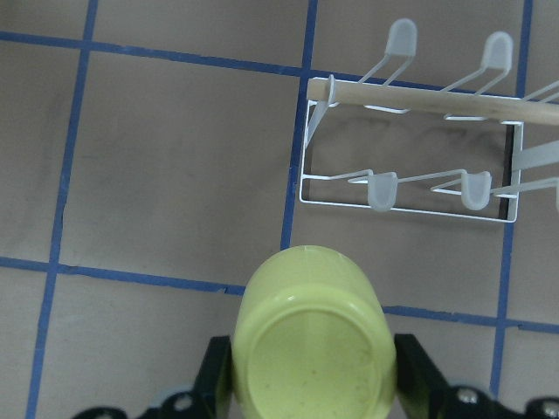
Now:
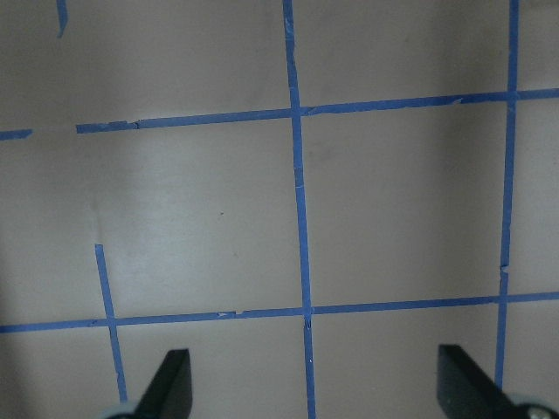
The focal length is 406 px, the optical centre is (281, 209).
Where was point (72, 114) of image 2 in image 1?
out of view
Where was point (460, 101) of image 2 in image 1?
[226, 291]
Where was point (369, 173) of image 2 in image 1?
[120, 348]
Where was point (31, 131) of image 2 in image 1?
out of view
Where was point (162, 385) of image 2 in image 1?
on the gripper
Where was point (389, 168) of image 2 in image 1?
[143, 347]
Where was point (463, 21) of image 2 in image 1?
[237, 213]
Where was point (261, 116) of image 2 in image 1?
[17, 265]
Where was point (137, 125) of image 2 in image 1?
out of view
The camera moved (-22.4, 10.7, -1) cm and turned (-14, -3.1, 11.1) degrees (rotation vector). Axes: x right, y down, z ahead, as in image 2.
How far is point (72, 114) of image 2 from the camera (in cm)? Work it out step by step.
Match in image 1: out of view, so can't triangulate
Depth ≈ 45.9 cm
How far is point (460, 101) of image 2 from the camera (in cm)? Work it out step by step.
Match in image 1: (226, 291)
Lens distortion: small
Corrected for the turn = (226, 291) rotated by (14, 3.1, -11.1) degrees = (256, 198)
Shift in x = 256 - 460 = -204 px
Pixels from centre = 256 - 281 = -25 px
Depth = (focal length * move right - pixels from centre * move ahead) / shift = (406 * (-22.4) - (-25) * (-1)) / (-204) = (-9094.4 - 25) / (-204) = -9119.4 / (-204) = 44.7 cm
